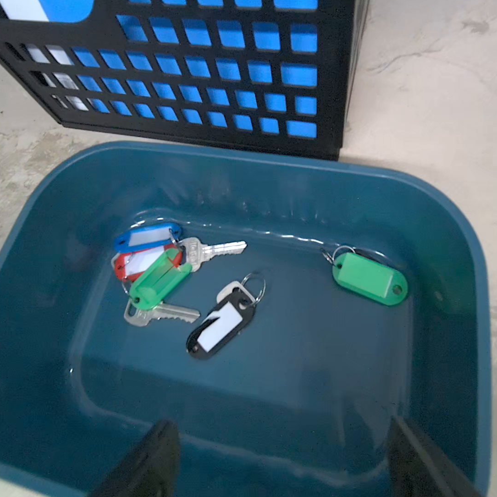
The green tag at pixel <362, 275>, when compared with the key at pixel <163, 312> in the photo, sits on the right.
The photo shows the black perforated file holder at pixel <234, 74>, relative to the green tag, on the left.
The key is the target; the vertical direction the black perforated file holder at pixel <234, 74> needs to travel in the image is down.
